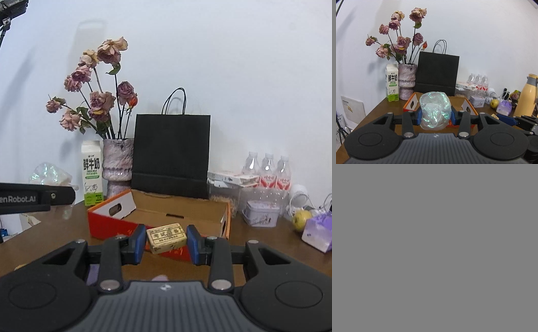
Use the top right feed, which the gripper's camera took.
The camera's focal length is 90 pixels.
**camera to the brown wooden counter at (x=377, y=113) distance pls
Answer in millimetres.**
393

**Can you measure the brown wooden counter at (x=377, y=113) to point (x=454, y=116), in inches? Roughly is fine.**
17

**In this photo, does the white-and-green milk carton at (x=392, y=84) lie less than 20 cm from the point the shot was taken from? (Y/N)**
N

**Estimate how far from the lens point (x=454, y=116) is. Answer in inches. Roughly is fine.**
4

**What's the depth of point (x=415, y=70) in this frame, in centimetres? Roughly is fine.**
60

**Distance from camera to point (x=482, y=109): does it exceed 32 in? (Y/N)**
N

